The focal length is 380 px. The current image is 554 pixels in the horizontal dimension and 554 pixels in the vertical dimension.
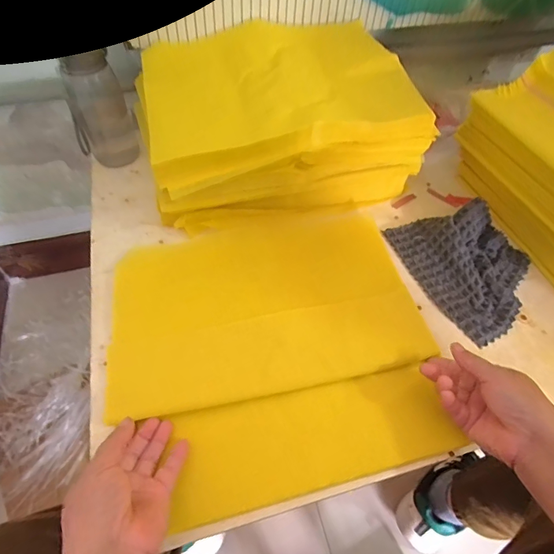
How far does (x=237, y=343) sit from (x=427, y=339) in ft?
0.71

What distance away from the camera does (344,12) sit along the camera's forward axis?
24.59 inches

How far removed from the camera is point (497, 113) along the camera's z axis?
1.557 ft

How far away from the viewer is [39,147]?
74.7 centimetres

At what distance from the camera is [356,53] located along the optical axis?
55.7 cm

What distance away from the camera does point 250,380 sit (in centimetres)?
41.5

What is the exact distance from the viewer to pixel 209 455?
0.37 meters

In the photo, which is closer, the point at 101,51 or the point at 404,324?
the point at 404,324

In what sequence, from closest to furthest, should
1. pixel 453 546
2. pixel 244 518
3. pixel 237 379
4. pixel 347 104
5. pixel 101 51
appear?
pixel 244 518
pixel 237 379
pixel 347 104
pixel 101 51
pixel 453 546

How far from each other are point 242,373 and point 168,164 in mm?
249

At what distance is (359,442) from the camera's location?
0.38 metres

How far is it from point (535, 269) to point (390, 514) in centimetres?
50.2

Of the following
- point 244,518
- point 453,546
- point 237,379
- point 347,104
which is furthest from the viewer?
point 453,546

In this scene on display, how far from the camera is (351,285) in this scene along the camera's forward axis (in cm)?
48.0

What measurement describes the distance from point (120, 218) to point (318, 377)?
0.37 meters

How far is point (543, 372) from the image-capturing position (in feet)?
1.42

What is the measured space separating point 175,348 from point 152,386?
0.05 m

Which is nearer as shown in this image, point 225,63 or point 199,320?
point 199,320

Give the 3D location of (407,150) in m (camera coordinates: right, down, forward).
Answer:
(0.179, -0.173, 0.520)

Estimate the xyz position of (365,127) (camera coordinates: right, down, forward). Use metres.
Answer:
(0.110, -0.185, 0.469)

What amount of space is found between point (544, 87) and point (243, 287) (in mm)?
459

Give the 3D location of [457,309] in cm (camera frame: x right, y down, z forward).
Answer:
(22.1, 4.0, 46.7)

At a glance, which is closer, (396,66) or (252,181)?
(252,181)
